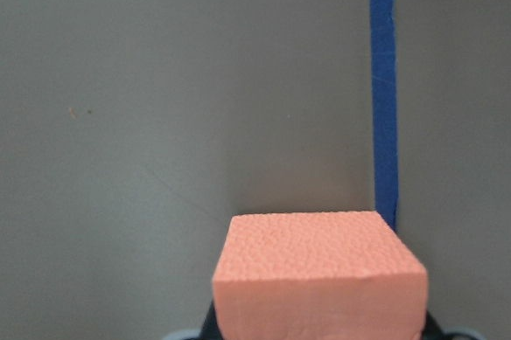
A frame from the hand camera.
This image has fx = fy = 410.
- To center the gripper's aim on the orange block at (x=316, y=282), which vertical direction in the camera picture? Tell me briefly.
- Up, toward the orange block at (x=316, y=282).
